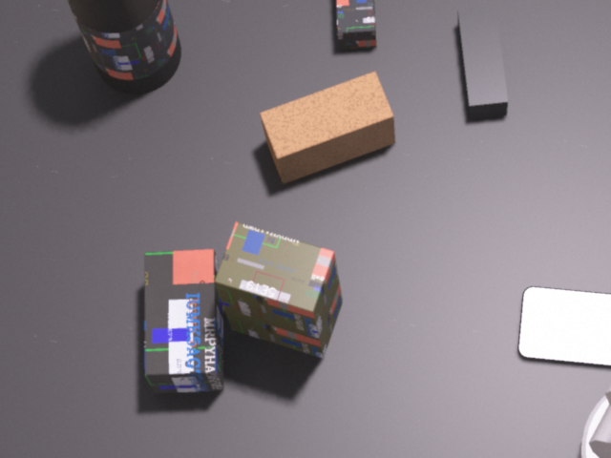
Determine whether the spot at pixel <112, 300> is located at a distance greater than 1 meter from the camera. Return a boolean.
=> True
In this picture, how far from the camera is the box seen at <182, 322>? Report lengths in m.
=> 1.93
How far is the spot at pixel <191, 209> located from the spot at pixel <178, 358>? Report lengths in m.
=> 0.18
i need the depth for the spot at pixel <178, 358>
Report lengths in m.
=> 1.92
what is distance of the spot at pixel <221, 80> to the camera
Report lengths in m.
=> 2.08
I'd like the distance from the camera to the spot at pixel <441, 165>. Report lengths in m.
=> 2.04
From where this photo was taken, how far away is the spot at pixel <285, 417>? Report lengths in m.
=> 1.97
